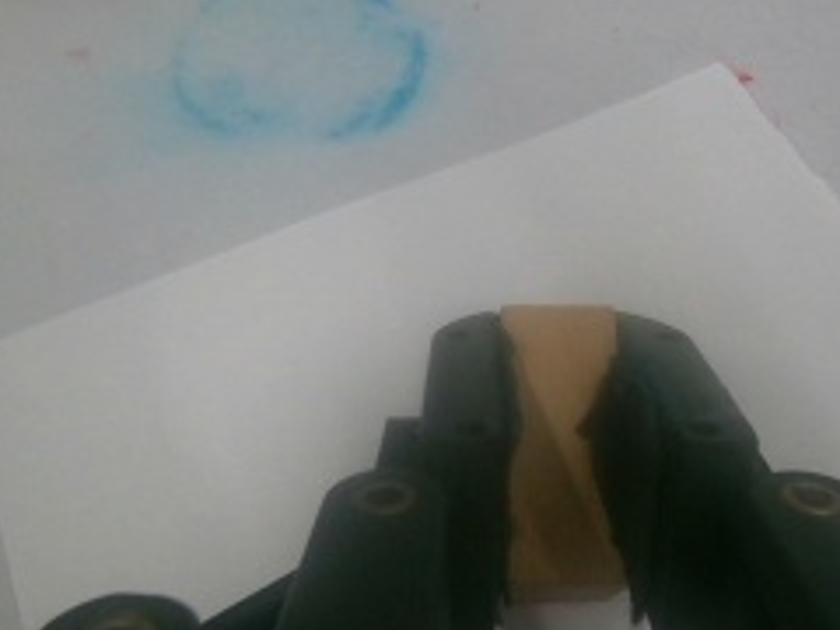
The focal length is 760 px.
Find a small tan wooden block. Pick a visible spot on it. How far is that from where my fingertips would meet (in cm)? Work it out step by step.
Where the fingertips would meet: pixel (552, 404), depth ~ 11.2 cm
Small tan wooden block: pixel (558, 467), depth ~ 9.1 cm
Forward = object depth - fingertip depth = 9.1 - 11.2 = -2.1 cm
Right of the fingertips ~ -0.1 cm
Down from the fingertips ~ 0.6 cm
Total distance = sqrt(forward**2 + right**2 + down**2) = sqrt((-2.1)**2 + (-0.1)**2 + 0.6**2) = 2.2 cm
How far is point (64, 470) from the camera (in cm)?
11.3
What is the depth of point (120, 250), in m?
0.128
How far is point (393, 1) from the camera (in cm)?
15.2
